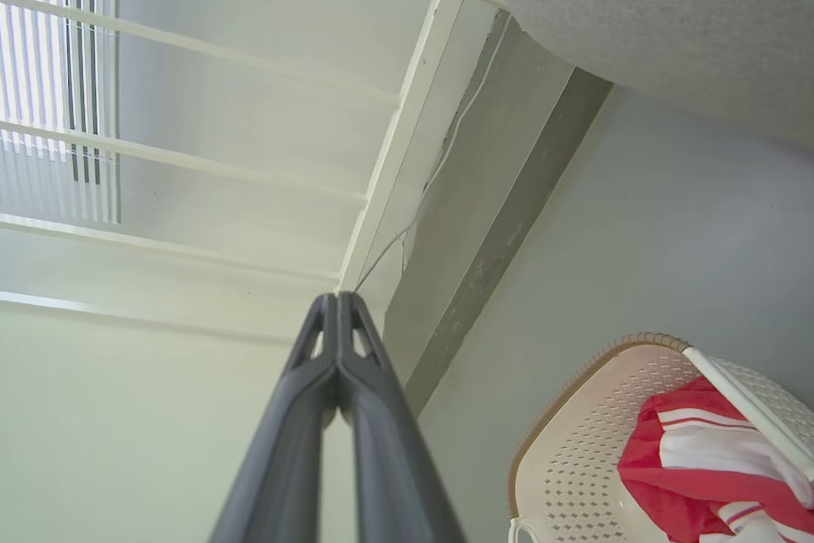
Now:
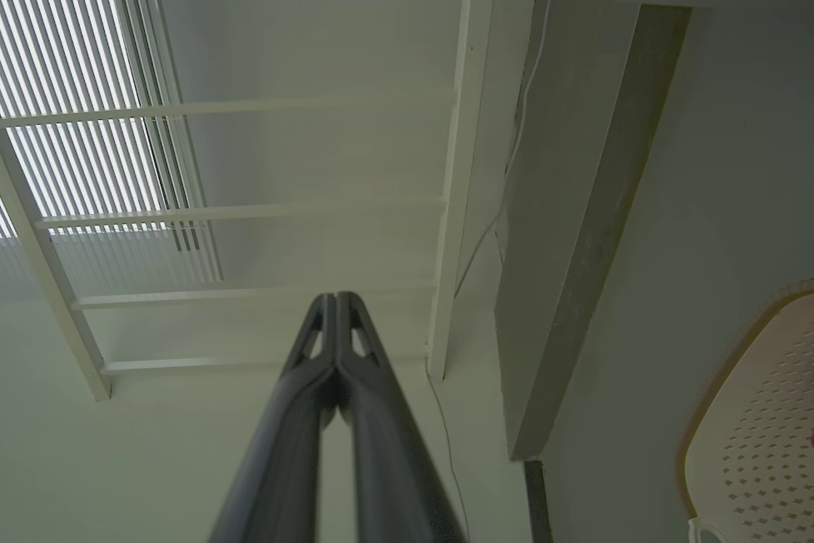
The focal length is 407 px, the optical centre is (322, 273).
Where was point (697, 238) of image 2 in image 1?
[564, 284]
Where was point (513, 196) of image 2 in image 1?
[425, 211]
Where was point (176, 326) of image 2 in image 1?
[53, 261]
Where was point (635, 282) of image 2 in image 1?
[507, 311]
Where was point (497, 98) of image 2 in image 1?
[433, 117]
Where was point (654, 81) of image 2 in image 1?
[566, 141]
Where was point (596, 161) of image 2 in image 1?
[502, 198]
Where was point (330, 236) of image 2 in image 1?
[247, 205]
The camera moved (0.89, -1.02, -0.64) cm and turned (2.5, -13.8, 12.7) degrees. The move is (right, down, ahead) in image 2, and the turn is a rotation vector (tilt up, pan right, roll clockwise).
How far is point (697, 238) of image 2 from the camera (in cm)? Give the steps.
Match in image 1: (564, 284)
Lens distortion: too large to triangulate
Depth ≈ 48.7 cm
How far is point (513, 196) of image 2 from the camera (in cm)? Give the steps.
Match in image 1: (425, 211)
Lens distortion: small
With the camera's turn undone = (425, 211) rotated by (-2.5, 13.8, -12.7) degrees = (520, 190)
Disparity in x = 520 − 513 = 7 px, too small to triangulate
Depth ≈ 79.7 cm
